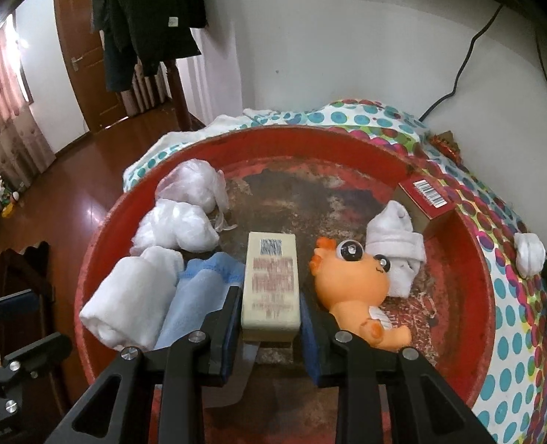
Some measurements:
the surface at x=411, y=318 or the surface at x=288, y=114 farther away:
The surface at x=288, y=114
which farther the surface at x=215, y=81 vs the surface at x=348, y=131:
The surface at x=215, y=81
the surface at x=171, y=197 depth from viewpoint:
16.7 centimeters
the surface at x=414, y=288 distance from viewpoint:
15.3 centimeters
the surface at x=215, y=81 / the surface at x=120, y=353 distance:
117.9 centimeters
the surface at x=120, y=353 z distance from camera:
5.7 centimeters
